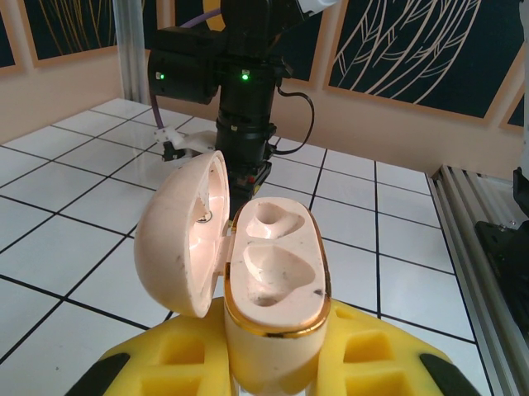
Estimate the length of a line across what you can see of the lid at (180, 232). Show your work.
Actual size ≈ 3.3 cm
Endpoints: (177, 312), (184, 164)
Apparent size = √((184 - 177)² + (312 - 164)²) = 148 px
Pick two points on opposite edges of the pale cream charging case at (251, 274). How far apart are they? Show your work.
Actual size ≈ 4.5 cm
Endpoints: (162, 185), (321, 344)
Apparent size = √((321 - 162)² + (344 - 185)²) = 225 px
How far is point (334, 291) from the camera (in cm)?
36.3
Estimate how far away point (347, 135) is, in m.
0.720
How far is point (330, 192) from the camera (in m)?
0.538
